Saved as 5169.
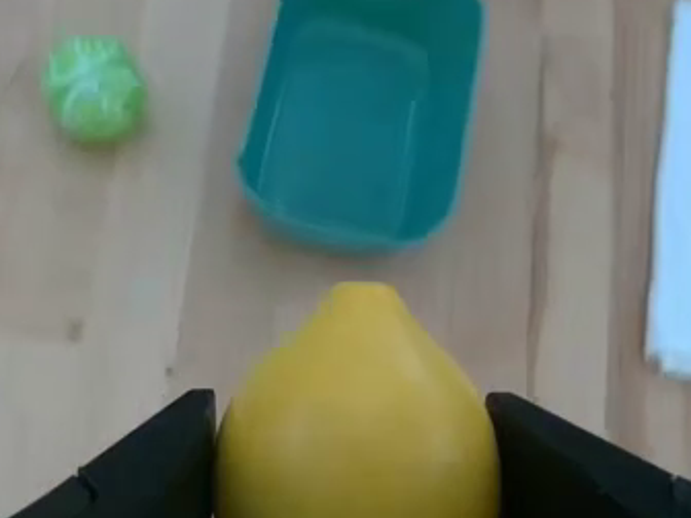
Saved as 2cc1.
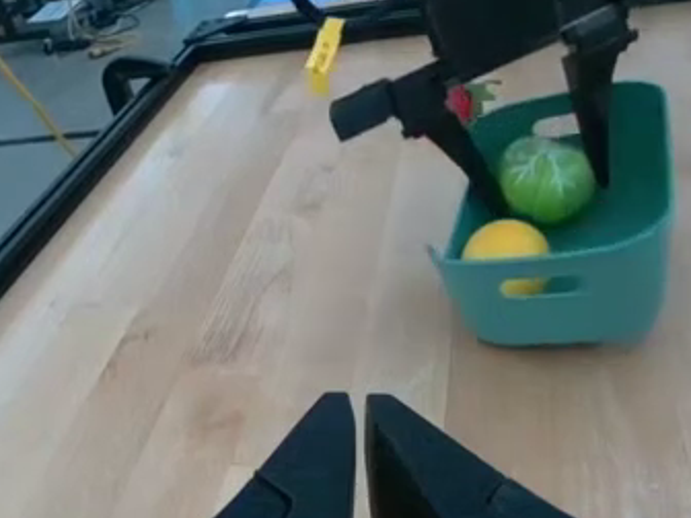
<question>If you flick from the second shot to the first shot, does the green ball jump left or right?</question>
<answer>left</answer>
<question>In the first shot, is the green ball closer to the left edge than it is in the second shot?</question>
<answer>yes</answer>
